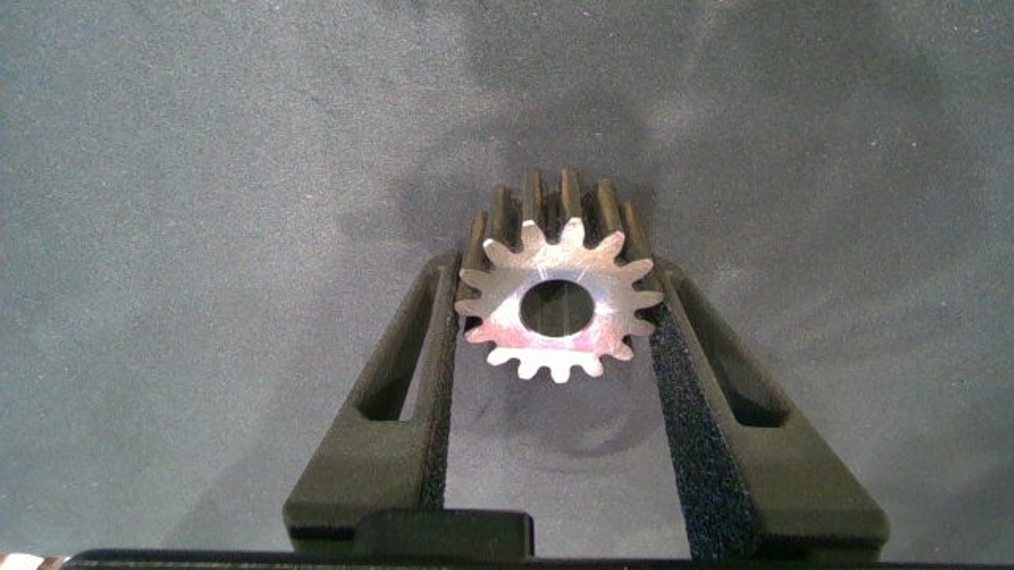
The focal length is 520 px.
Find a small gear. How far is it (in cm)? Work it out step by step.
Position in the image: (555, 298)
Edge pixels: (459, 311), (646, 246)
Span in the image = √((646 - 459)² + (311 - 246)²) = 198 px
Actual span ≈ 4.0 cm
Distance from the camera = focal length · actual span / span in the image = 520 · 4.0 / 198 = 10.5 cm
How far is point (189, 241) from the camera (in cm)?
12.9
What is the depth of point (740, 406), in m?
0.087
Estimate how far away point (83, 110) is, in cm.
11.0
